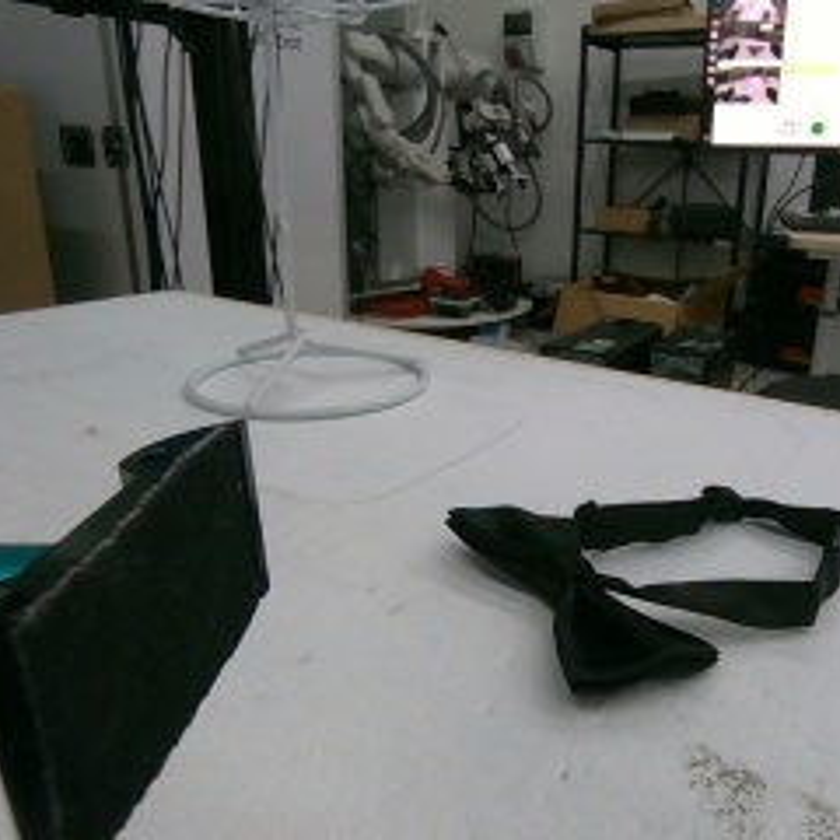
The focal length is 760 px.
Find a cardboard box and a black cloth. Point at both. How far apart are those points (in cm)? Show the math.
Cardboard box: at (698, 302), depth ≈ 269.0 cm
Black cloth: at (621, 649), depth ≈ 20.0 cm
Gap across the image ≈ 72.5 cm
Depth gap = 269.0 − 20.0 = 249.0 cm
Straight-line distance = √(gap across the image² + depth gap²) = √(72.5² + 249.0²) = 259.3 cm
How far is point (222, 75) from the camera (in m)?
1.216
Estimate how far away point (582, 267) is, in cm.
354.3
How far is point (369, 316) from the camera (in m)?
3.027
